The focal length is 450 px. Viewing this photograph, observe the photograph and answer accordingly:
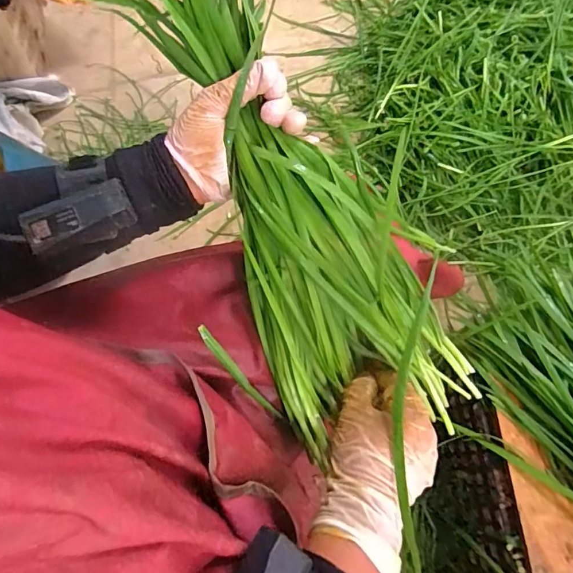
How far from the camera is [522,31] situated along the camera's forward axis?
0.893 metres

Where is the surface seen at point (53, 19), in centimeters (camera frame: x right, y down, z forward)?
(-64.1, -74.0, 115.9)

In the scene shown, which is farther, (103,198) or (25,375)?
(103,198)

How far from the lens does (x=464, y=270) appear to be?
2.952ft

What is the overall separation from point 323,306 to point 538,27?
92.9 cm

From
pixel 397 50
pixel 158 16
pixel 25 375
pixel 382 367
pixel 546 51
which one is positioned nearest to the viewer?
pixel 25 375

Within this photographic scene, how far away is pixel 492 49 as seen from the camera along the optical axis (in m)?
0.869

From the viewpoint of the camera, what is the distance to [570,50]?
2.866ft

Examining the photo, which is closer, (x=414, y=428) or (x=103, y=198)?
(x=103, y=198)

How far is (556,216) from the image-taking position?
2.841 ft

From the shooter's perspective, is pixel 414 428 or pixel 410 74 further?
pixel 410 74

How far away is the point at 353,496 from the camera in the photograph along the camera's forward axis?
33.6cm

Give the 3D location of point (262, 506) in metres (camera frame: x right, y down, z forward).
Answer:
(-0.017, 0.153, 0.346)

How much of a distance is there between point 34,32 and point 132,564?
1.243 m

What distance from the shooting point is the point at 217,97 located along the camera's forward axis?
320mm

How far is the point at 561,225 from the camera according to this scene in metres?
0.866

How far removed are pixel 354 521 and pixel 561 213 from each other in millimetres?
791

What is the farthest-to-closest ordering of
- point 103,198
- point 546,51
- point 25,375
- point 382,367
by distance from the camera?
point 546,51 → point 382,367 → point 103,198 → point 25,375

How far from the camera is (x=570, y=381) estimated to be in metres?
0.516

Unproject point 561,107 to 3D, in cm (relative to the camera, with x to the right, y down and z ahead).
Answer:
(55.1, -36.4, 86.0)

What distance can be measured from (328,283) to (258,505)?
6.58 inches

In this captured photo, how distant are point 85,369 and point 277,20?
119.1 centimetres

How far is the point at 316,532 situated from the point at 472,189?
753 millimetres
